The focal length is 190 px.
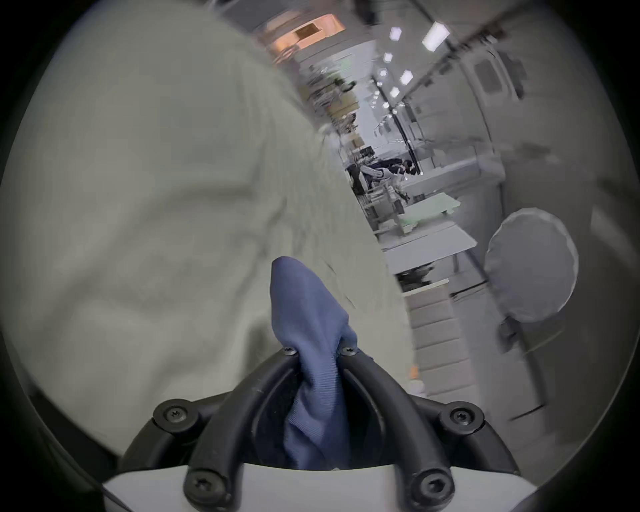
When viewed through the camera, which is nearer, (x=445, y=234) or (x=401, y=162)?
(x=445, y=234)

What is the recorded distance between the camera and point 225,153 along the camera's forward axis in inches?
8.54

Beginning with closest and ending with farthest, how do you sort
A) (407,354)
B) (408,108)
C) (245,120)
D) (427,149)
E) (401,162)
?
(245,120) < (407,354) < (401,162) < (408,108) < (427,149)

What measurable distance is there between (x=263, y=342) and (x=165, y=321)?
0.103 meters

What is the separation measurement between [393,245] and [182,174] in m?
4.111

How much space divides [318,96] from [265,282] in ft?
21.210

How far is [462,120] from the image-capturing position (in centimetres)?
443.3

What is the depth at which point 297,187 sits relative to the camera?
0.383 m

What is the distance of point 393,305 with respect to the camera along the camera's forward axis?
84.9 cm

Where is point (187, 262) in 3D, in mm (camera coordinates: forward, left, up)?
(142, 118, -5)

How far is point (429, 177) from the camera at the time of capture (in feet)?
16.376

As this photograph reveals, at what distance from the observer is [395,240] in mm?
4020

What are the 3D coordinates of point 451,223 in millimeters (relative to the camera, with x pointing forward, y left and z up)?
(3289, -2703, 682)

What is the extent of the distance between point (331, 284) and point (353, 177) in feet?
12.645

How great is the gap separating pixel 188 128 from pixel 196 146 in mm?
32

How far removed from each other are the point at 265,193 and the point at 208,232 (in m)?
0.132

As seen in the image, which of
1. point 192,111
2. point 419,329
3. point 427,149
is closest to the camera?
point 192,111

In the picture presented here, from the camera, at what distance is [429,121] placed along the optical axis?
17.594 ft

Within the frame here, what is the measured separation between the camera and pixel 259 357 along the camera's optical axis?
0.561 feet

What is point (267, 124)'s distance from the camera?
36.1 cm

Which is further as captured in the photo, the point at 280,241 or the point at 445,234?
the point at 445,234

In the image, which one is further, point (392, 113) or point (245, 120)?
point (392, 113)

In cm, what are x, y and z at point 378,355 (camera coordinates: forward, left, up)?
(45.9, -16.0, -27.2)
